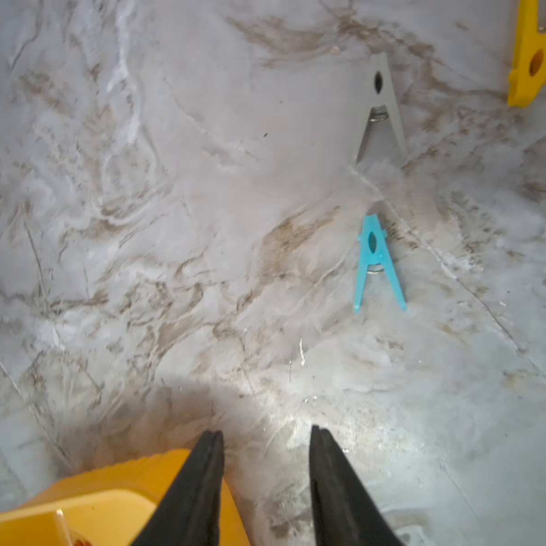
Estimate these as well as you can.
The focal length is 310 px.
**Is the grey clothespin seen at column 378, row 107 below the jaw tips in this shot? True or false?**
false

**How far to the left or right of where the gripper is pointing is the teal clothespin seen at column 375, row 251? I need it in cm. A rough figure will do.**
right by 6 centimetres

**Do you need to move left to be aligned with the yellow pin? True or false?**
false

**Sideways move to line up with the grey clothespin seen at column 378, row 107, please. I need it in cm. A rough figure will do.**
right by 6 centimetres

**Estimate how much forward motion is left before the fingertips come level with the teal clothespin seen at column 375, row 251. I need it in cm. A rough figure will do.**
11 centimetres

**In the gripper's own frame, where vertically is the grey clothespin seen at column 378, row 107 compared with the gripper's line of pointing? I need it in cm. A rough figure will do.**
up by 9 centimetres

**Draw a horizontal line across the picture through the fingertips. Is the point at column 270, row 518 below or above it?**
below

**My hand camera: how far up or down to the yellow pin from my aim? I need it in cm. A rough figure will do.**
up by 11 centimetres

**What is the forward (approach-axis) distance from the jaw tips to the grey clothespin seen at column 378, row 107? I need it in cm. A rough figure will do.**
13 centimetres

